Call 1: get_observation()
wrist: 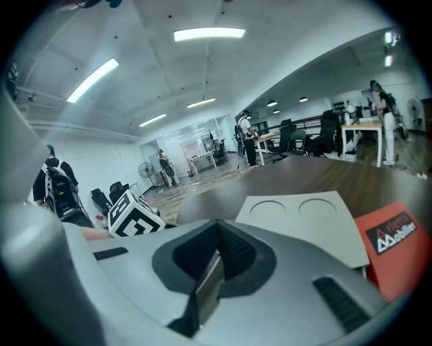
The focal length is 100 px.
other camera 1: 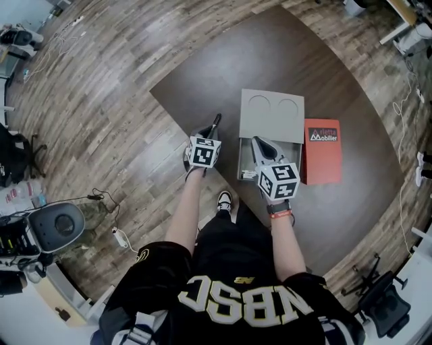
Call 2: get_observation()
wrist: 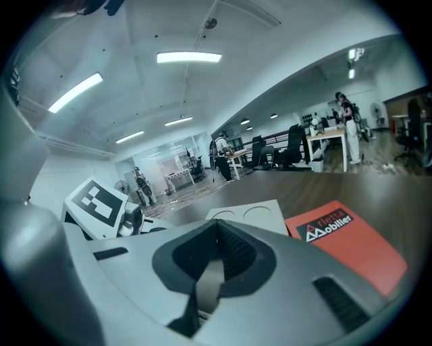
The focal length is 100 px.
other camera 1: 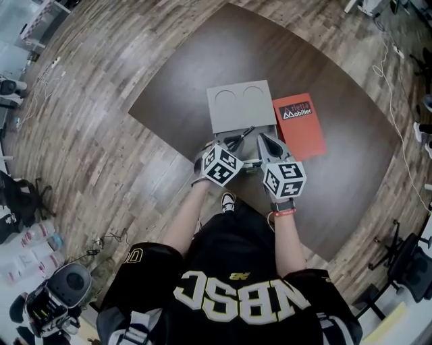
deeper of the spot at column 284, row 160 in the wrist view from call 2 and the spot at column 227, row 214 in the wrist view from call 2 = spot at column 284, row 160 in the wrist view from call 2
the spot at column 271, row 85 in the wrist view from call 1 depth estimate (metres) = 2.1
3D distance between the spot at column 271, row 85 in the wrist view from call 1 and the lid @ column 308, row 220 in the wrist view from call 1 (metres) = 3.4
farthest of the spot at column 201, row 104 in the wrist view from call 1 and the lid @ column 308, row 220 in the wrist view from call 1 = spot at column 201, row 104 in the wrist view from call 1
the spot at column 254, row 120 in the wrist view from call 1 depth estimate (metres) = 5.3
